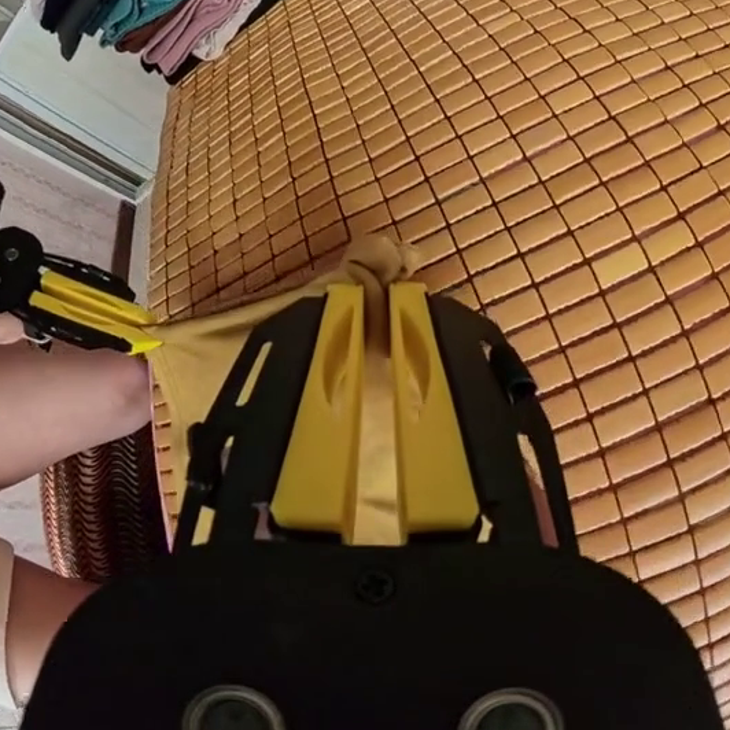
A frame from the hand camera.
**Would you say pixel [126, 487] is behind pixel [260, 77], depth-wise, from the camera's view? Return a boolean.**
true

**Kindly provide the distance between pixel [528, 78] and pixel [475, 0]. No need to be exact. Say it as you would aloud.**
fourteen centimetres

**Looking at this photo, what's the depth of pixel [597, 272]? No need to be exact. Say it as you would aloud.**
twenty-one centimetres

**Estimate the true distance between pixel [201, 290] and pixel [126, 487]. No need to be exact. Say it as you would aloud.**
thirty-five centimetres

**How far apart are pixel [699, 222] and pixel [260, 77] in real space, point to point? No need to be exact. Say it as you would aloud.**
fifty centimetres

**How much distance separates the camera from pixel [699, 222]? No need to be exact. Say it as you would aloud.**
eighteen centimetres

